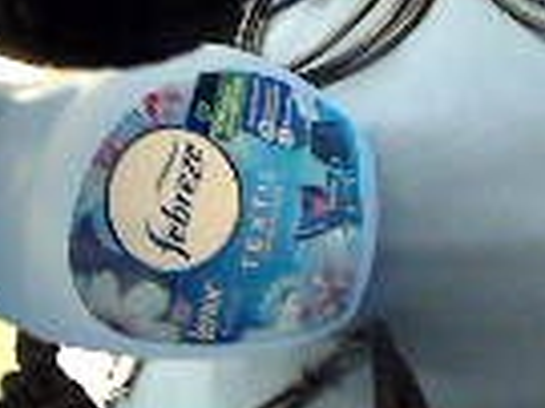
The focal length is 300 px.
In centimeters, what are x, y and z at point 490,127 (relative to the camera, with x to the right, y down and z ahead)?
(7.4, -2.6, 8.4)

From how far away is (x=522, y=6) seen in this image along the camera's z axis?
77mm

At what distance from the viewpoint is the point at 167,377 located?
206 mm

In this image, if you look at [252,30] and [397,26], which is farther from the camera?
[252,30]

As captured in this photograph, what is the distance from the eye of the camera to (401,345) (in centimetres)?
9.6

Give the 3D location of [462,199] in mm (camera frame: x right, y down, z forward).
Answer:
(62, 0, 89)

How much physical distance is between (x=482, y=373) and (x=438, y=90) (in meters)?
0.104

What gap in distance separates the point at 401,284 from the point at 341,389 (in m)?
0.050

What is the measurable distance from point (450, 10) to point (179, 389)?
272 mm

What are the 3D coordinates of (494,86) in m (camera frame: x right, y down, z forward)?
(0.078, -0.042, 0.084)

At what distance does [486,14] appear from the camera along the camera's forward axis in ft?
0.292

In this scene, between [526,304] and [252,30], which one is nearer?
[526,304]

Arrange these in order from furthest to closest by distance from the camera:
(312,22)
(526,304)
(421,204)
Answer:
(312,22) → (421,204) → (526,304)

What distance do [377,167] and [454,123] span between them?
0.115 feet

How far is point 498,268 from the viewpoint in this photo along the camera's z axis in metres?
0.076

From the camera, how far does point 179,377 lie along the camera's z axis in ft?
0.639

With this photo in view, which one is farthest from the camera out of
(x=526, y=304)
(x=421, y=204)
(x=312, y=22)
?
(x=312, y=22)

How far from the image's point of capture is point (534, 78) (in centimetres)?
7.3

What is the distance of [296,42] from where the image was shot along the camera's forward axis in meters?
0.173

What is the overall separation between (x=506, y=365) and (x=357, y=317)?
0.183ft

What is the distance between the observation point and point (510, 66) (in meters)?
0.080

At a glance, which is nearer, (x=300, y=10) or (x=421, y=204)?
(x=421, y=204)

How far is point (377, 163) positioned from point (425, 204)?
0.089 ft
